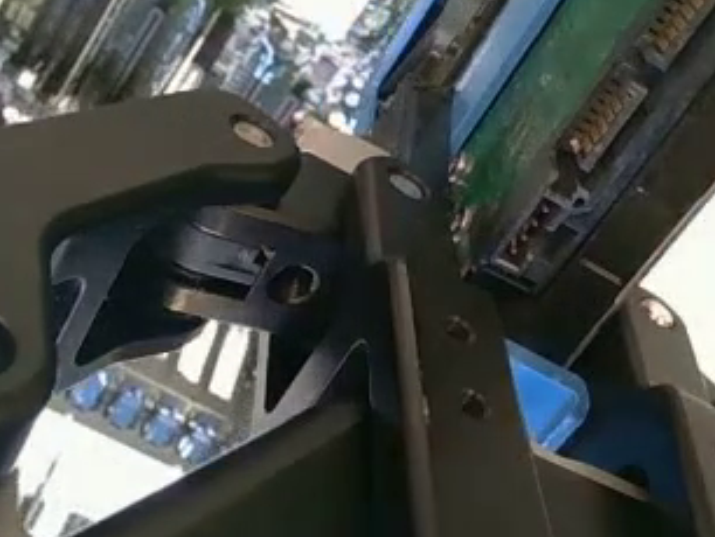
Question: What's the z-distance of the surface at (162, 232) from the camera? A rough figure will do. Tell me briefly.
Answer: 105 millimeters from the camera.

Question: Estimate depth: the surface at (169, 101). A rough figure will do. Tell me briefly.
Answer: Roughly 107 millimeters from the viewpoint.

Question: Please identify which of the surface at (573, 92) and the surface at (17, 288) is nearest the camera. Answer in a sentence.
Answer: That would be the surface at (17, 288).

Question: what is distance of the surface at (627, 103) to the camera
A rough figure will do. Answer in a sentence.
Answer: I'd estimate 113 millimeters.

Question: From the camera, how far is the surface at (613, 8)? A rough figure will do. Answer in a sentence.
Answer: It's about 119 millimeters away.

